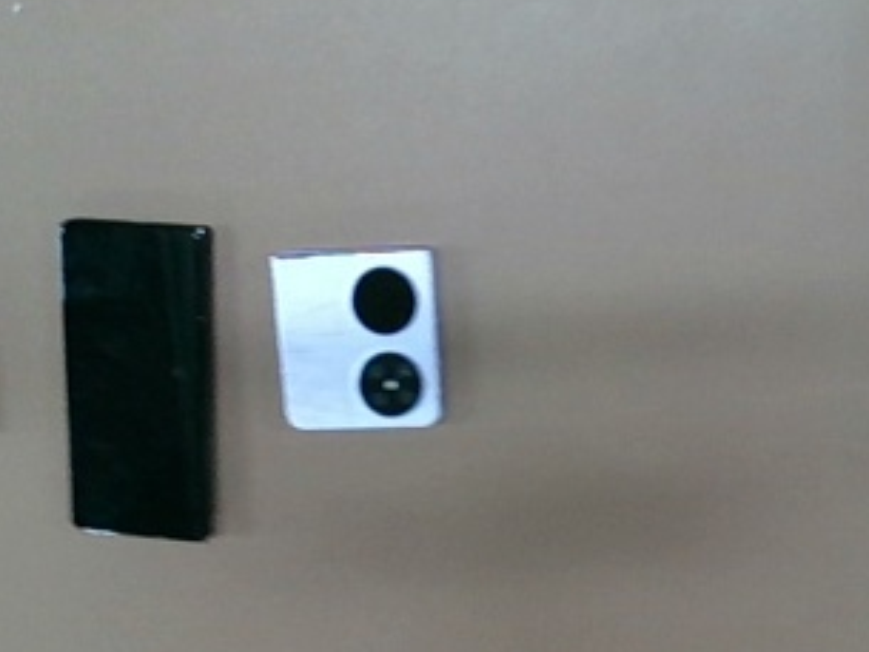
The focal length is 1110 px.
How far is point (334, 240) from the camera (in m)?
0.519
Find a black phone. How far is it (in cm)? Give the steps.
Pixel: (132, 280)
Edges: (136, 222), (140, 533)
Size in the image = sqrt((140 - 136)^2 + (533 - 222)^2) = 311 px
True size ≈ 15.5 cm
Distance from the camera = focal length * true size / size in the image = 1110 * 15.5 / 311 = 55.3 cm
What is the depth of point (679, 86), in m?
0.490
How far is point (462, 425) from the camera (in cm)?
54.1
